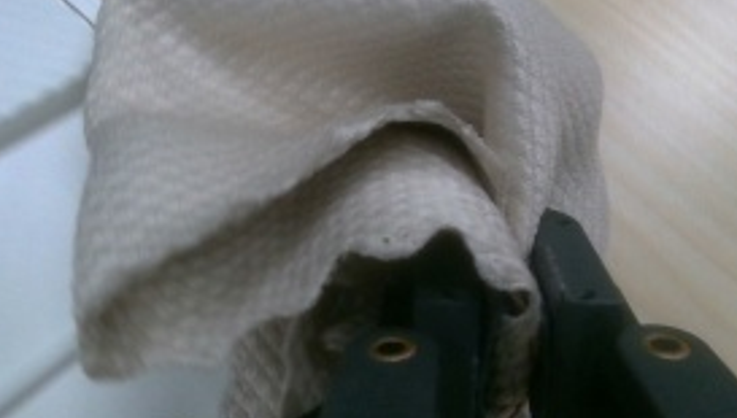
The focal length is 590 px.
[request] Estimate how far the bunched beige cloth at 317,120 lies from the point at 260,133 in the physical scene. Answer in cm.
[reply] Roughly 0.9 cm in a straight line.
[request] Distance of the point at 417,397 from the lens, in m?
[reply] About 0.060 m from the camera.
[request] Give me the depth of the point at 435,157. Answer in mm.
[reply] Close to 85 mm.
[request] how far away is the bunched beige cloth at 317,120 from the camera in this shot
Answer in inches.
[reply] Close to 3.7 in.
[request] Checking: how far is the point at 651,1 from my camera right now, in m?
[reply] Close to 0.179 m.
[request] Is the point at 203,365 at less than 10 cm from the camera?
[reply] Yes.
